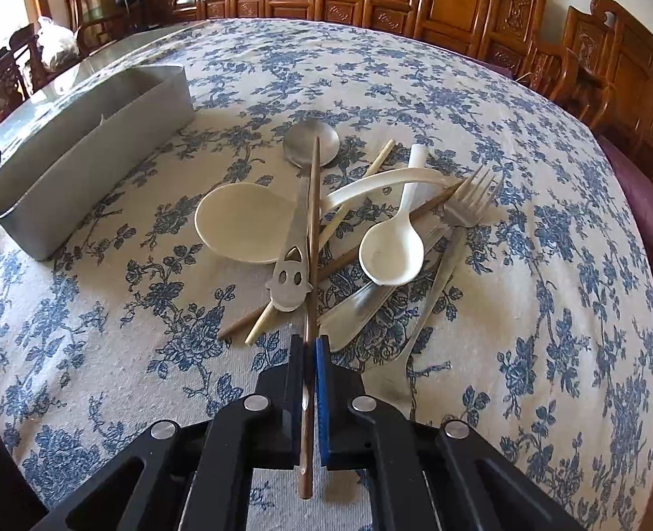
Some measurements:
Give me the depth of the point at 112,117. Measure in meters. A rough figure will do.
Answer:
0.16 m
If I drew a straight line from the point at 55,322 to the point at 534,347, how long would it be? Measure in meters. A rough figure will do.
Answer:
0.30 m
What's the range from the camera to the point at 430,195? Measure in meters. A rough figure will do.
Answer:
0.20 m
